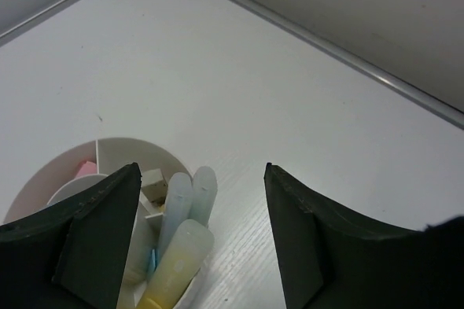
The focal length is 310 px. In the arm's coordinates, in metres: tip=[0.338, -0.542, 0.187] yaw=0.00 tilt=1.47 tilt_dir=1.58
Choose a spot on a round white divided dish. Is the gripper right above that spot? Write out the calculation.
Round white divided dish: at (52, 184)
Where the gripper would land: (207, 214)
Gap right in the image ≈ -0.127 m
Gap up in the image ≈ 0.038 m
Image right, in the arm's axes = (cos(yaw), sin(yaw)) = (cos(0.00), sin(0.00)) = (1.000, 0.000)
Image up, in the arm's axes = (-sin(yaw), cos(yaw)) = (0.000, 1.000)
Move = gap right · image right + gap up · image up = -0.127 · (1.000, 0.000) + 0.038 · (0.000, 1.000) = (-0.127, 0.038) m
Goal = tip + move = (0.338, -0.542) + (-0.127, 0.038) = (0.211, -0.504) m
Length of the move = √((-0.127)² + 0.038²) = 0.133 m
Lined up (within 0.02 m)? 0.133 ≥ 0.02, so no
